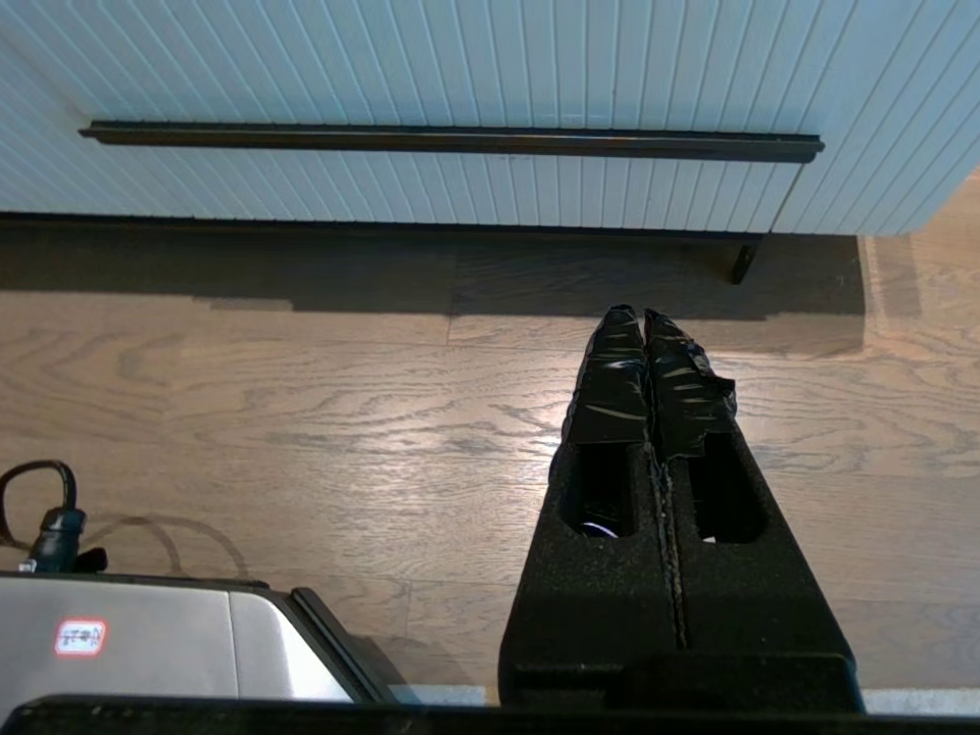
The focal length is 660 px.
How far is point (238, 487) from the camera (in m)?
0.698
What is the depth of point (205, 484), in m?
0.699
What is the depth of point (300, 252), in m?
0.782
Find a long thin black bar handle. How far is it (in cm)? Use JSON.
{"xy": [453, 141], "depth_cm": 52.1}
